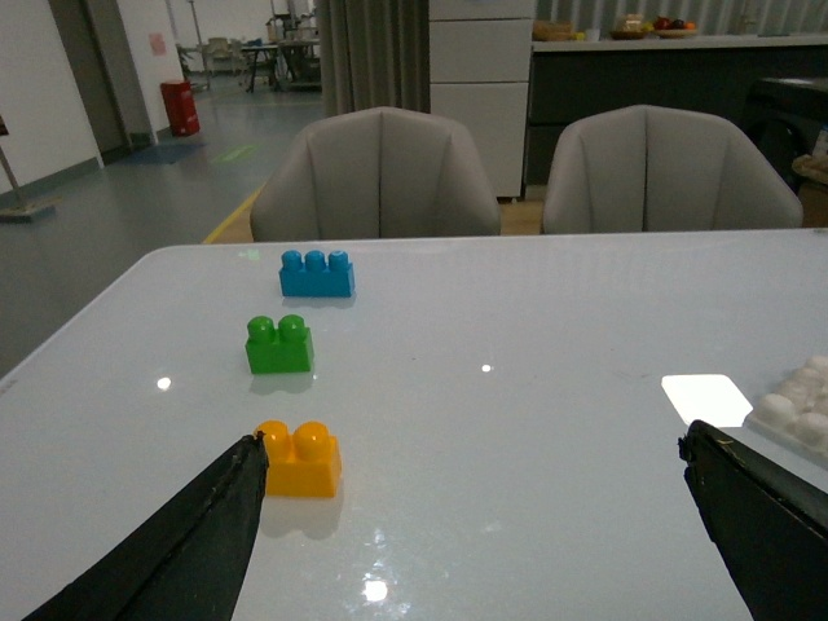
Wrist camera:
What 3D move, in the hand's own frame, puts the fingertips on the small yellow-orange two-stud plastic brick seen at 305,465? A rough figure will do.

0.09 m left, then 0.23 m down, then 0.21 m forward.

